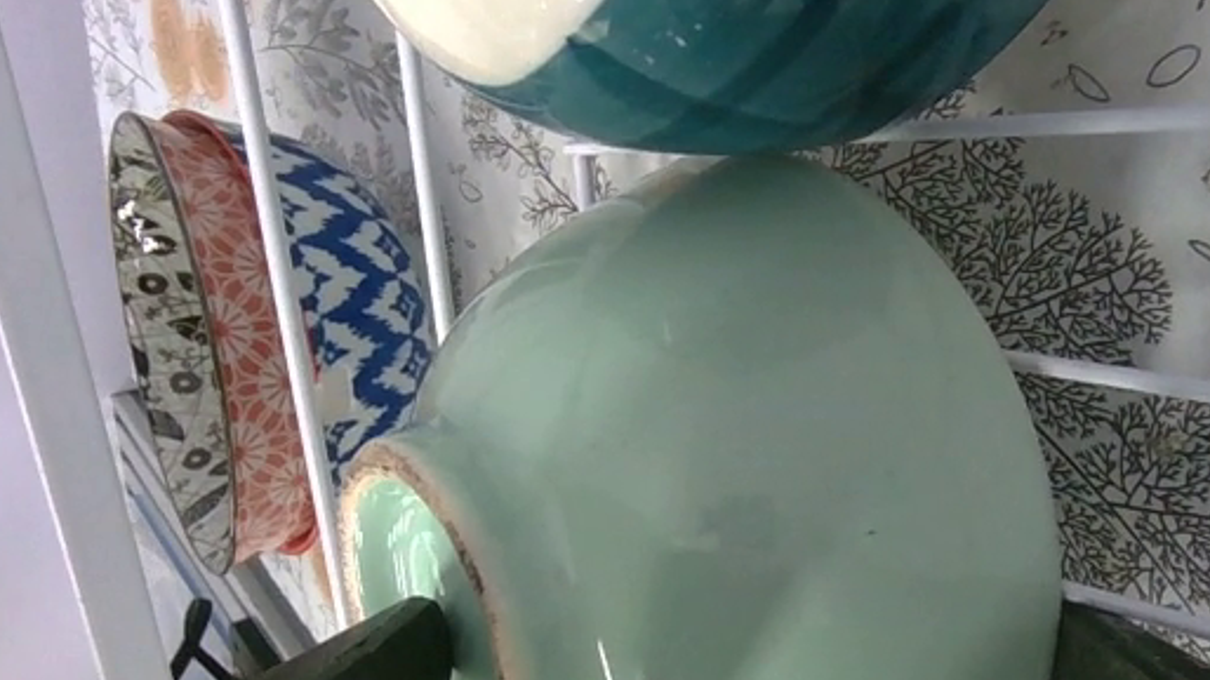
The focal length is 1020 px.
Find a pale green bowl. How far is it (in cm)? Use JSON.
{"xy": [705, 488], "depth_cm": 11.4}
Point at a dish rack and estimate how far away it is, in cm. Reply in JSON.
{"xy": [41, 311], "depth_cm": 15.4}
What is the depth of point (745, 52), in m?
0.102
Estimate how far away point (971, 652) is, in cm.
12.5
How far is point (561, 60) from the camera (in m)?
0.106
